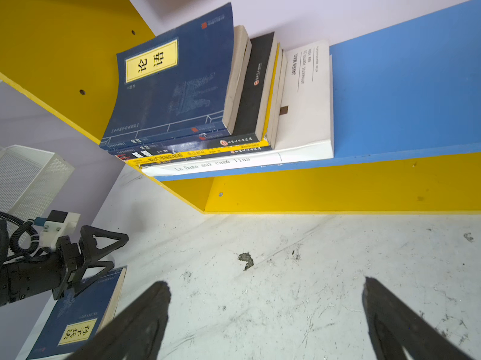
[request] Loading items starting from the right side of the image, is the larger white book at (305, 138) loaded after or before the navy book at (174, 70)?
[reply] before
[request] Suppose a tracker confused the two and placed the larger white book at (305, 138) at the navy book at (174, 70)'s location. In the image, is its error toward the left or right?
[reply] left
